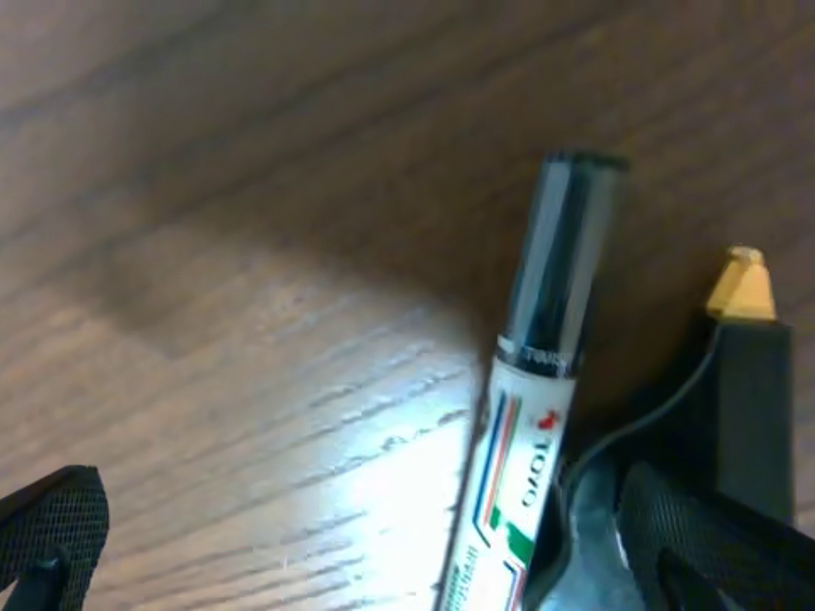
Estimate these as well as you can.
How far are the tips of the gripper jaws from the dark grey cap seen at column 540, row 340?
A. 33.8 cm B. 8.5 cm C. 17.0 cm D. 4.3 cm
D
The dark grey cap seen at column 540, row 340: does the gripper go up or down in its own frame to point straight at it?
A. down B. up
B
